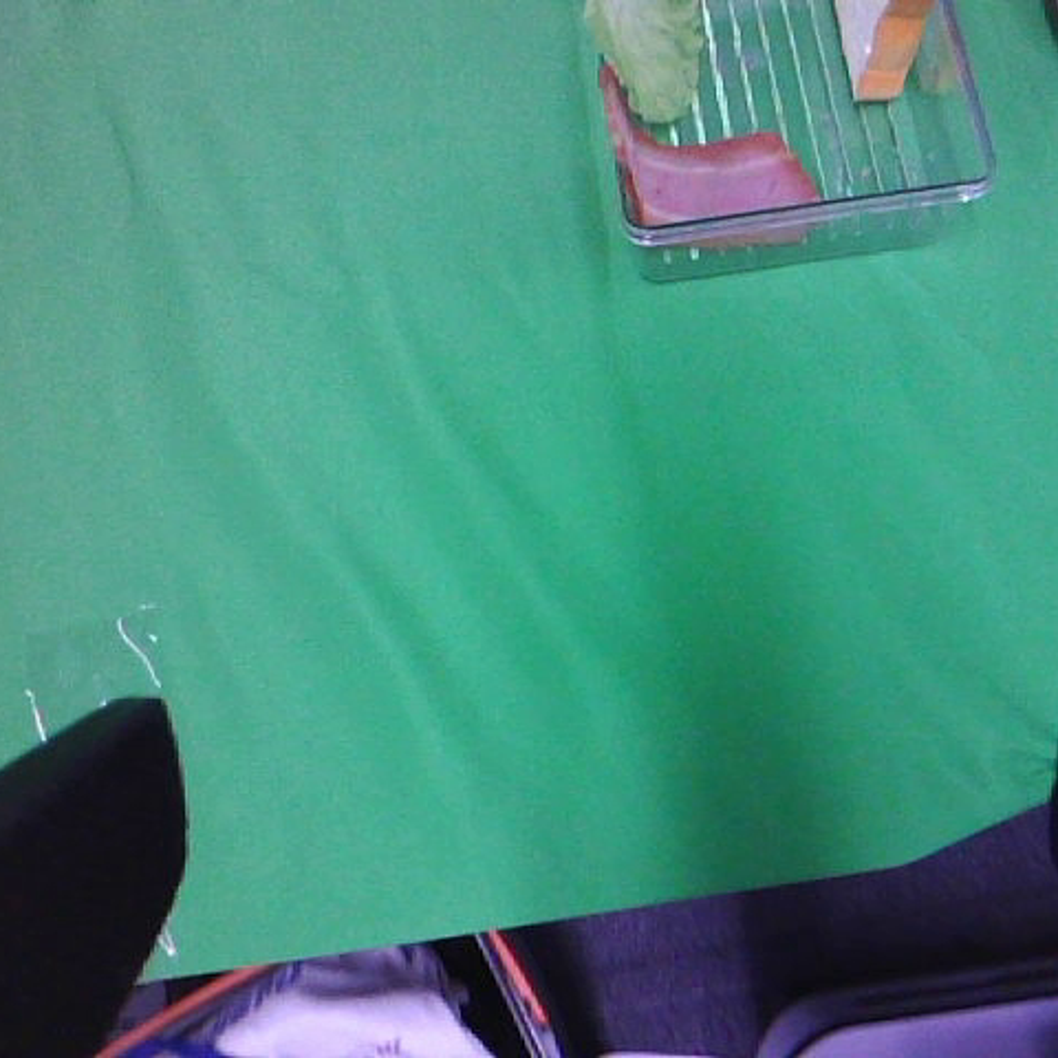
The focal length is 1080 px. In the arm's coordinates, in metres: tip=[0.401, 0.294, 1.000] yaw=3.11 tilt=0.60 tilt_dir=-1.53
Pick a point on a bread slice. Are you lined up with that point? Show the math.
Bread slice: pixel (882, 38)
Where the gripper would land if lowered vertically: (633, 753)
Gap right in the picture ≈ 0.093 m
Gap up in the picture ≈ 0.268 m
Picture right, in the arm's axes = (cos(yaw), sin(yaw)) = (cos(3.11), sin(3.11)) = (-1.000, 0.032)
Picture up, in the arm's axes = (-sin(yaw), cos(yaw)) = (-0.032, -1.000)
Move = gap right × picture right + gap up × picture up = 0.093 × (-1.000, 0.032) + 0.268 × (-0.032, -1.000) = (-0.102, -0.265) m
Target = tip + move = (0.401, 0.294) + (-0.102, -0.265) = (0.299, 0.029) m
Length of the move = √((-0.102)² + (-0.265)²) = 0.284 m
Lined up (within 0.02 m)? 0.284 ≥ 0.02, so no
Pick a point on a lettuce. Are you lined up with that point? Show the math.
Lettuce: pixel (649, 38)
Where the gripper would land if lowered vertically: (633, 753)
Gap right in the picture ≈ 0.003 m
Gap up in the picture ≈ 0.289 m
Picture right, in the arm's axes = (cos(yaw), sin(yaw)) = (cos(3.11), sin(3.11)) = (-1.000, 0.032)
Picture up, in the arm's axes = (-sin(yaw), cos(yaw)) = (-0.032, -1.000)
Move = gap right × picture right + gap up × picture up = 0.003 × (-1.000, 0.032) + 0.289 × (-0.032, -1.000) = (-0.012, -0.289) m
Target = tip + move = (0.401, 0.294) + (-0.012, -0.289) = (0.389, 0.005) m
Length of the move = √((-0.012)² + (-0.289)²) = 0.289 m
Lined up (within 0.02 m)? 0.289 ≥ 0.02, so no
